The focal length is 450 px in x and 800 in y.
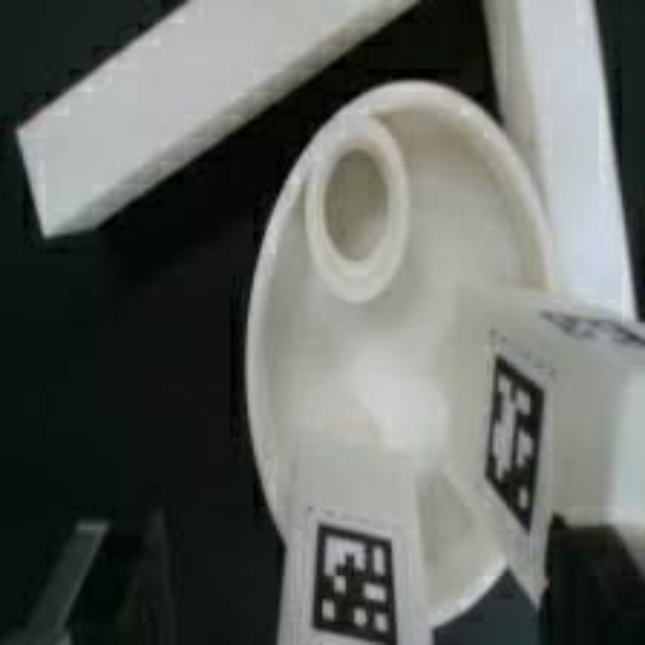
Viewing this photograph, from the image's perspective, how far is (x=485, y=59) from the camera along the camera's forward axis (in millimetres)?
164

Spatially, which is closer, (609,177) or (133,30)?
(609,177)

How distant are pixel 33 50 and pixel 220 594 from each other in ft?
0.459

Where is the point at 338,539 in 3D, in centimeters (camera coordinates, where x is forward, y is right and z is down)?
(12.1, 0.3, 3.3)

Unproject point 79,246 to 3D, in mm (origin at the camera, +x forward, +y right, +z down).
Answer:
(178, -97, -16)

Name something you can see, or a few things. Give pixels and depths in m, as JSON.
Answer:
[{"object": "seat", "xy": [318, 346], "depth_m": 0.171}]

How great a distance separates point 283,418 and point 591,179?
11.1cm

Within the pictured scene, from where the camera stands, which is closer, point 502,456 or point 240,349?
point 502,456

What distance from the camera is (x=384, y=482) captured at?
13.6 cm

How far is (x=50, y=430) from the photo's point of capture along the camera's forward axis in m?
0.186

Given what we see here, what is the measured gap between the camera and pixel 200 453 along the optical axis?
18.4 cm

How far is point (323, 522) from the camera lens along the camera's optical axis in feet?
0.406

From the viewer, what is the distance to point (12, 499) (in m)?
0.190

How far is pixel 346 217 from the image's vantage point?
0.554ft

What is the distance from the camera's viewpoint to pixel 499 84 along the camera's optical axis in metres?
0.159

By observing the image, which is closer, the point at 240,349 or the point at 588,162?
the point at 588,162

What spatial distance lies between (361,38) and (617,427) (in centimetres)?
11.0

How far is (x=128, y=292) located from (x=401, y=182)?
11.0cm
